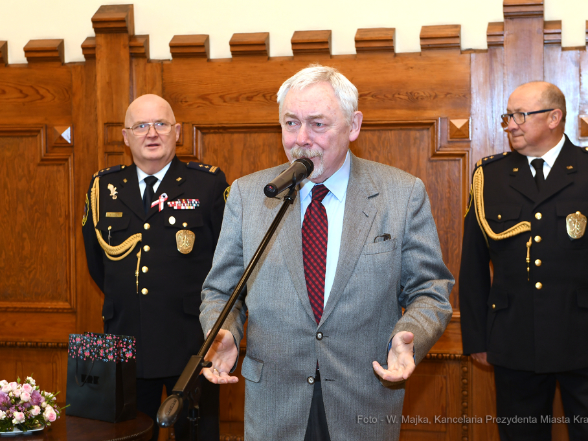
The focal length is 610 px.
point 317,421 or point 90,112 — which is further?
point 90,112

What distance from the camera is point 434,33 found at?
312cm

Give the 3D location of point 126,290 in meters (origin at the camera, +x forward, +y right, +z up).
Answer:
(2.79, -0.76, -0.32)

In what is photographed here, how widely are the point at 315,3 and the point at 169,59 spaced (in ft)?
2.82

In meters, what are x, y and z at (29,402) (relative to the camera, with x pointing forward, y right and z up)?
(2.08, -0.89, -0.61)

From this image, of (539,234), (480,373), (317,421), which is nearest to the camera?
(317,421)

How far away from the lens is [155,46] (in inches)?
137

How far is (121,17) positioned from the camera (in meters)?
3.37

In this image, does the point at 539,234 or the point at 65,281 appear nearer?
the point at 539,234

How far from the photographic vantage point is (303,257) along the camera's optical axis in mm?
1764

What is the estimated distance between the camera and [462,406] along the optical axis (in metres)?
3.21

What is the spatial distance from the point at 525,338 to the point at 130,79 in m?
2.43

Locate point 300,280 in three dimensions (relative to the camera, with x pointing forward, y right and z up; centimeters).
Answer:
(171, 2, -17)

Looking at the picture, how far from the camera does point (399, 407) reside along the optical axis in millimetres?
1782

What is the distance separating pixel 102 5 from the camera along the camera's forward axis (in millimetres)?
3532

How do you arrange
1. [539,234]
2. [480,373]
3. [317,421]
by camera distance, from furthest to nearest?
[480,373], [539,234], [317,421]

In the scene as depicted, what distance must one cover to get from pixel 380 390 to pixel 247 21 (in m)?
2.36

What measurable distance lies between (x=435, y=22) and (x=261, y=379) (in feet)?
7.36

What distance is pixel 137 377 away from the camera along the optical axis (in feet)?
8.93

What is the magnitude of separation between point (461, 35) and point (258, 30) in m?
1.09

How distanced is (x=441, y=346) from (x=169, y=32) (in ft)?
7.49

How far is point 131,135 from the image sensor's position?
2928mm
